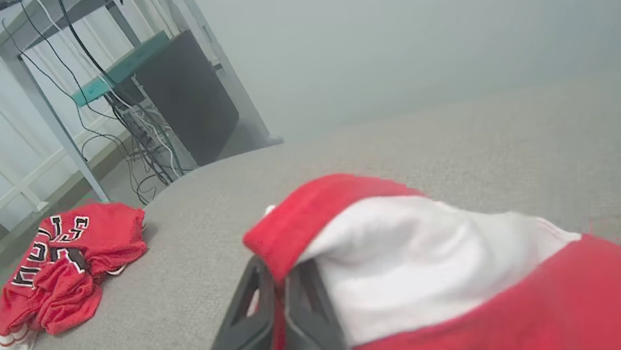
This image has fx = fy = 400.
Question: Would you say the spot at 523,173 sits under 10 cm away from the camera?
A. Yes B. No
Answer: B

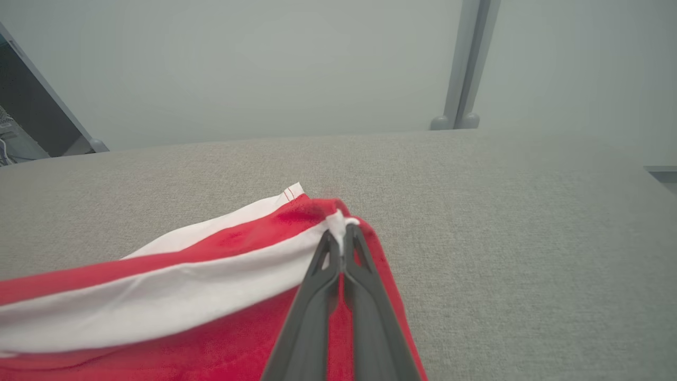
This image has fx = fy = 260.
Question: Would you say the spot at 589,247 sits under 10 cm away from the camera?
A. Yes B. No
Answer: B

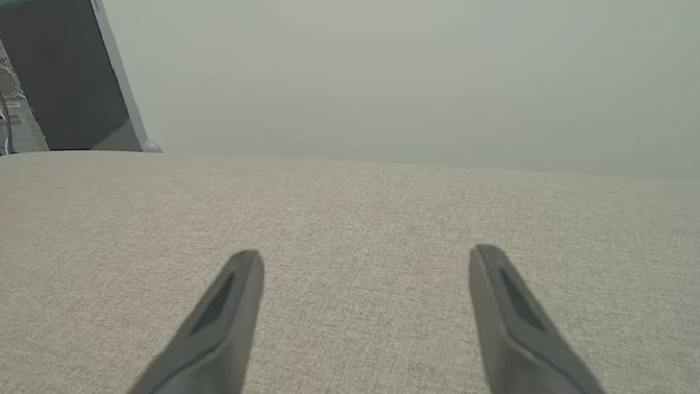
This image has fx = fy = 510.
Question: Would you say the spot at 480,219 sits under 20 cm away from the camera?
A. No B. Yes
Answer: A

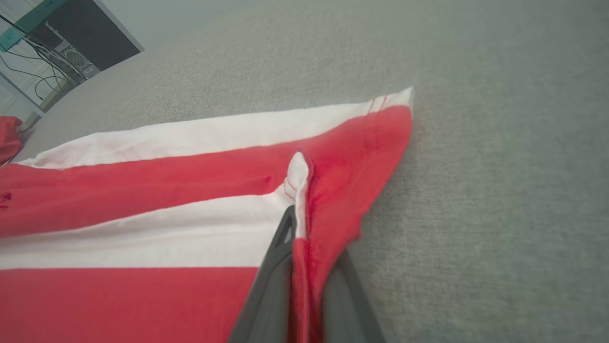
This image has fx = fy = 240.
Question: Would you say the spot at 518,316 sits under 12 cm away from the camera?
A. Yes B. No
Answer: A

